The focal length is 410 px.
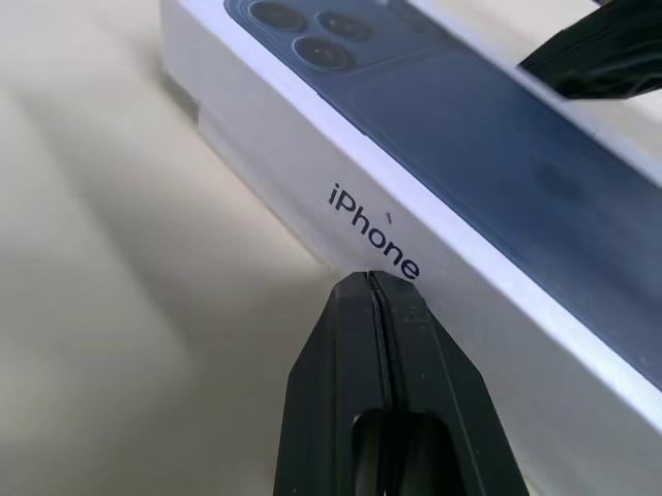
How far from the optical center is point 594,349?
0.236 feet

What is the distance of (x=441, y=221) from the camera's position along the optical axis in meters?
0.08

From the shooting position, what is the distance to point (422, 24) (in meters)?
0.15

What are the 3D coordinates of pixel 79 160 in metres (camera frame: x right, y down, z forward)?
(-0.072, -0.025, 0.116)

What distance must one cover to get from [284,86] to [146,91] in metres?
0.07

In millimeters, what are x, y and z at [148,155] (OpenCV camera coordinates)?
(-56, -29, 126)

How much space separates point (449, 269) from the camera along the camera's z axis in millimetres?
82

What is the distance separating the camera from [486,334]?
8.2 cm

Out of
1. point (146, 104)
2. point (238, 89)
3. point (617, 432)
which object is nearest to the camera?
point (617, 432)

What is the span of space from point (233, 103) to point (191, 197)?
3.1 cm

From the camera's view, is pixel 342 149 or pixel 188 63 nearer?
pixel 342 149

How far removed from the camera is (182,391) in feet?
0.29

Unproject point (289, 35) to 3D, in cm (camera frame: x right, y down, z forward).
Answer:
(-1.1, -6.1, 11.6)

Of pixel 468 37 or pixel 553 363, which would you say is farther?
pixel 468 37

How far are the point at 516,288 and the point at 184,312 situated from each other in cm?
7.5

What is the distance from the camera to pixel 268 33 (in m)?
0.11

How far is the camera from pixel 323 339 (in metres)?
0.07

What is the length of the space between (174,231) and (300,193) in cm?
3.8

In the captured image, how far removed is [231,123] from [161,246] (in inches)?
1.53

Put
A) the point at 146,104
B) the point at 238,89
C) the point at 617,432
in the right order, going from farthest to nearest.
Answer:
1. the point at 146,104
2. the point at 238,89
3. the point at 617,432

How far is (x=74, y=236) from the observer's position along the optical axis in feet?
0.34

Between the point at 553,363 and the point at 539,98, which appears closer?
the point at 553,363

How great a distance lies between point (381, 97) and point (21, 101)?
0.11 metres
